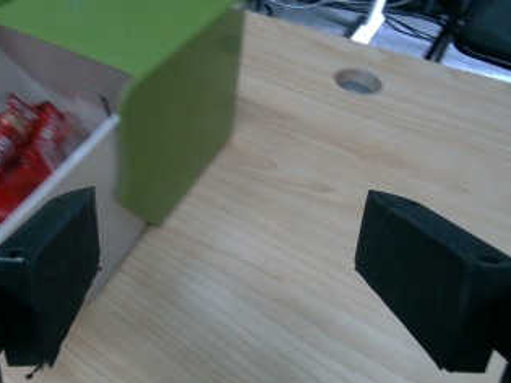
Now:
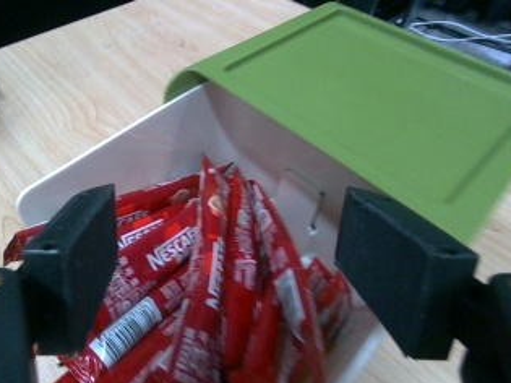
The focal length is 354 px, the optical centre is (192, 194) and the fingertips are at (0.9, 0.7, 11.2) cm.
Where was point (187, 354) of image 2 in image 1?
out of view
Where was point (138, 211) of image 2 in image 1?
out of view
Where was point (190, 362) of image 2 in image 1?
out of view
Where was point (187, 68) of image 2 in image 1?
out of view
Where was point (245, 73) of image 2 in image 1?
[10, 9]
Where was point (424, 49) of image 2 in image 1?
out of view
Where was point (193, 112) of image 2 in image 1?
out of view
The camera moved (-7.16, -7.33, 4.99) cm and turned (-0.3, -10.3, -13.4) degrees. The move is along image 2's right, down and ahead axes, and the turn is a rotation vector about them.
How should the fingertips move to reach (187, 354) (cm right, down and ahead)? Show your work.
In image 1: out of view, so can't triangulate
Depth by eye: about 12.6 cm
Right of the camera = (x - centre x) * depth / focal length = (187 - 192) * 12.6 / 354 = -0.2 cm
Down from the camera = (y - centre y) * depth / focal length = (354 - 194) * 12.6 / 354 = 5.7 cm
From the fingertips = (right, down, depth) - fingertips = (-0.2, 5.7, 12.6) - (0.9, 0.7, 11.2) = (-1.1, 5.0, 1.4) cm
Would closing now pinch that exact spot? no
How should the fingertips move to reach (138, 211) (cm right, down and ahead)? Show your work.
In image 1: out of view, so can't triangulate
Depth by eye: about 19.3 cm
Right of the camera = (x - centre x) * depth / focal length = (138 - 192) * 19.3 / 354 = -2.9 cm
Down from the camera = (y - centre y) * depth / focal length = (211 - 194) * 19.3 / 354 = 0.9 cm
From the fingertips = (right, down, depth) - fingertips = (-2.9, 0.9, 19.3) - (0.9, 0.7, 11.2) = (-3.8, 0.2, 8.1) cm
Would closing now pinch that exact spot? no
